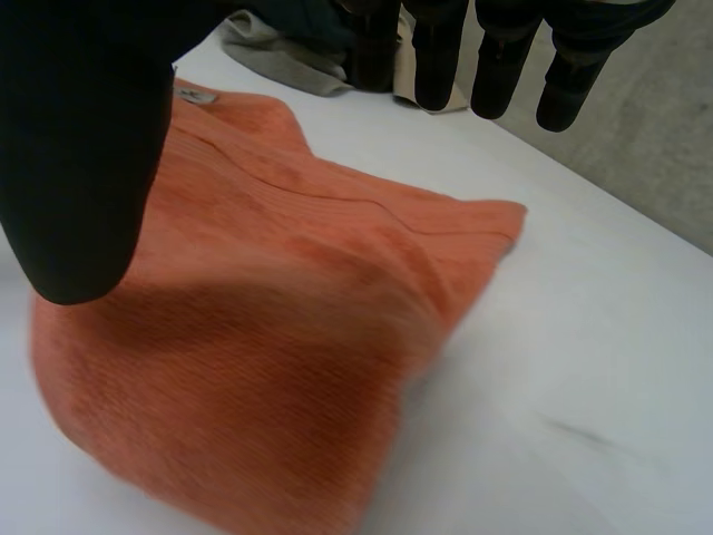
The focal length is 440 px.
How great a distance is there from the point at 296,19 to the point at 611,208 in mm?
486

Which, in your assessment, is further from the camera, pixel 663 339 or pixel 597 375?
pixel 663 339

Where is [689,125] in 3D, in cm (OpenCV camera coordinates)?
(45.4, -18.7, 58.6)

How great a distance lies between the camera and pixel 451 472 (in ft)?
0.69

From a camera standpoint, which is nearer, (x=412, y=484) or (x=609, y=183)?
(x=412, y=484)

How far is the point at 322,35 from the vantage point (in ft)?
1.76

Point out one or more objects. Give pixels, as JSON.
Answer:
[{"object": "towel", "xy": [256, 336]}]

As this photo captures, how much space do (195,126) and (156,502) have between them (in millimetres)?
274

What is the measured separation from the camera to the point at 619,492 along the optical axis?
0.761ft

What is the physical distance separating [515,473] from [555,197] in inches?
16.89

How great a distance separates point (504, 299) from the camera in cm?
33.6

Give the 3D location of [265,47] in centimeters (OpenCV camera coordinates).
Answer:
(-10.9, -27.3, 55.0)

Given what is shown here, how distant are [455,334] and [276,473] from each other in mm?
166

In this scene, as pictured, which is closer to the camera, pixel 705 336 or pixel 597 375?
pixel 597 375

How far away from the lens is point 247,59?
1.818 ft

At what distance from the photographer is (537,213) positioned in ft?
1.62

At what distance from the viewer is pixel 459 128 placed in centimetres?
66.8

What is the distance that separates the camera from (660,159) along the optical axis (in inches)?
24.29
